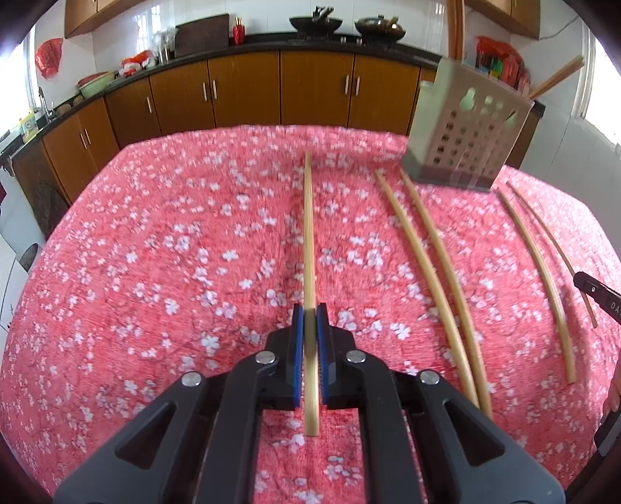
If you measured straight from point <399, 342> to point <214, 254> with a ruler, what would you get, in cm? Roughly 13.5 centimeters.
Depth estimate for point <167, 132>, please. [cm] 111.8 centimeters from the camera.
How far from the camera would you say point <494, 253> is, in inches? 6.8 inches or so.
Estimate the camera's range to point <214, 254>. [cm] Around 16.0 centimeters.
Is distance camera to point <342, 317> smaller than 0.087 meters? no
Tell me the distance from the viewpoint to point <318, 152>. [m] 0.260 meters from the camera.
